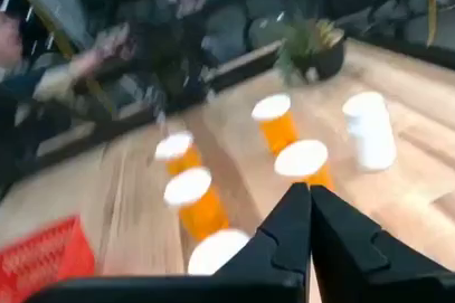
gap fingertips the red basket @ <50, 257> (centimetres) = 39
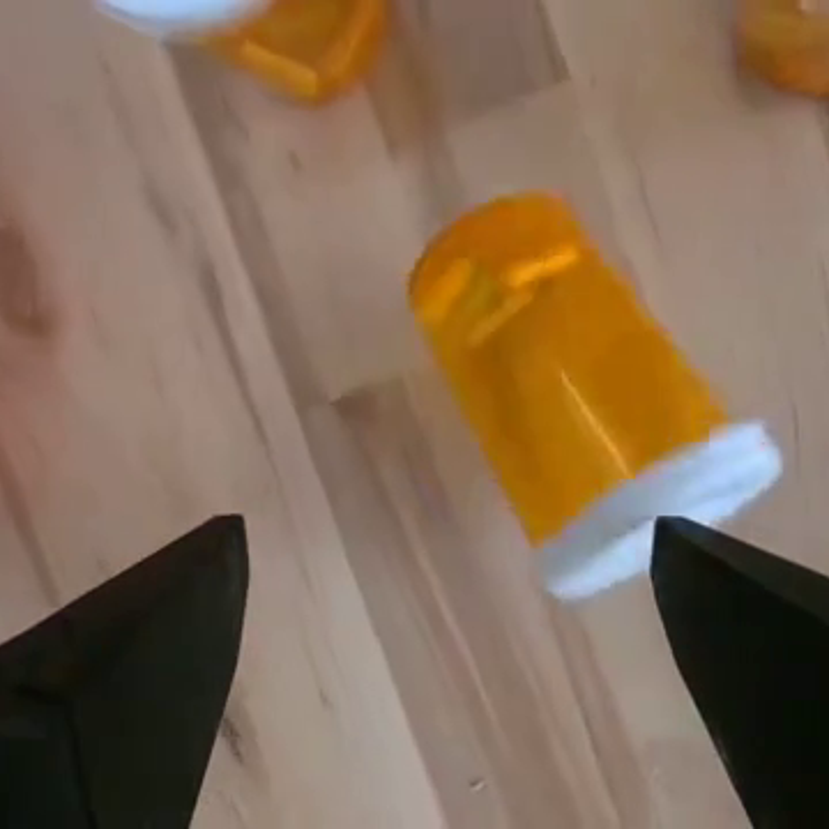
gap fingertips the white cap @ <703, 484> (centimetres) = 4
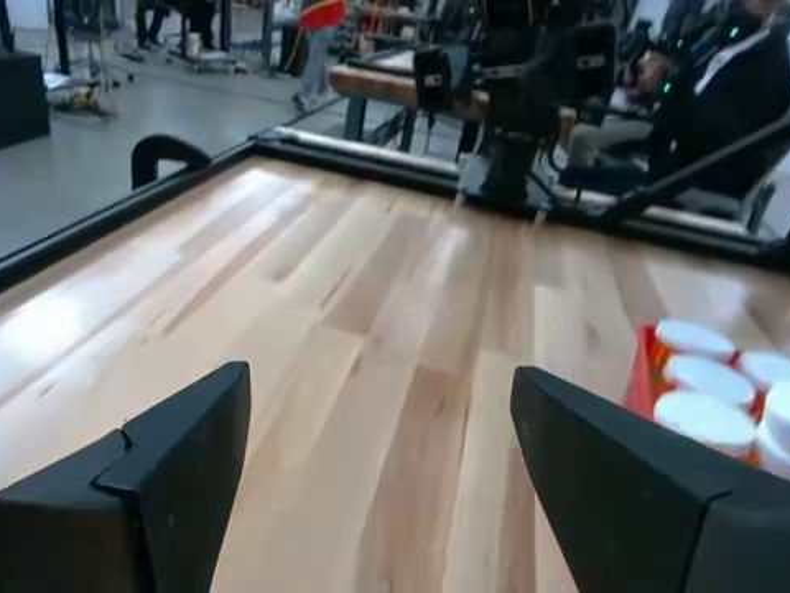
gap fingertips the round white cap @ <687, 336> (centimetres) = 32
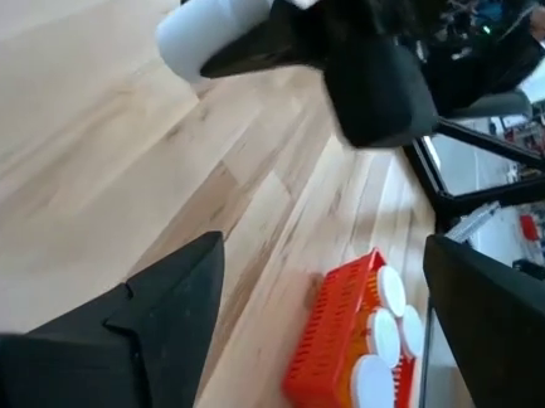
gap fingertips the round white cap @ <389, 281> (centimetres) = 26
